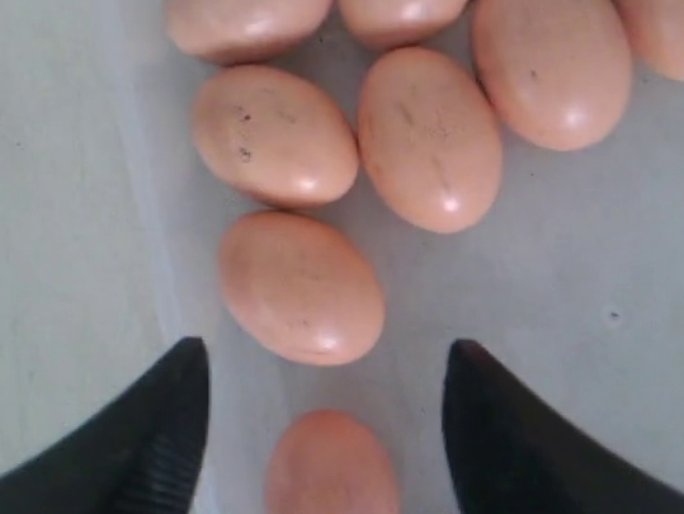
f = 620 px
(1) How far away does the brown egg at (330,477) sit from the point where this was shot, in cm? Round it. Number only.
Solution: 18
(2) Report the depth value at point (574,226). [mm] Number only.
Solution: 215
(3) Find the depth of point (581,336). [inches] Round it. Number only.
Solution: 9
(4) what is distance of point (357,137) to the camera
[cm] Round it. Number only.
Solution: 20
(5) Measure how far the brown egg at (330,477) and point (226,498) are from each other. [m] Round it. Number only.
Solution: 0.07
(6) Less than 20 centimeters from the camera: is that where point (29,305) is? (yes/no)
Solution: no
